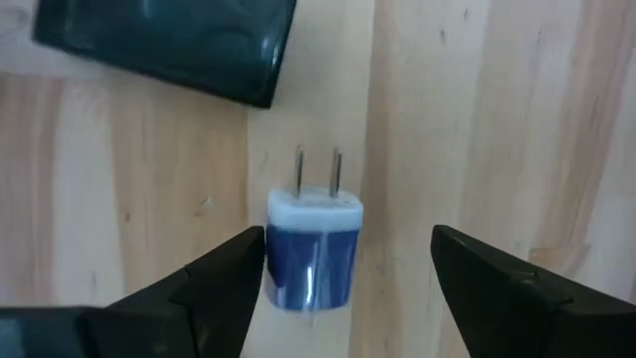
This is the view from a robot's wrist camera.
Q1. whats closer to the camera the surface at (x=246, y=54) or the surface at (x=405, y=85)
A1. the surface at (x=246, y=54)

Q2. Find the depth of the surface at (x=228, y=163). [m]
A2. 0.113 m

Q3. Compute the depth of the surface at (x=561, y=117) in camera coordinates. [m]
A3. 0.143 m

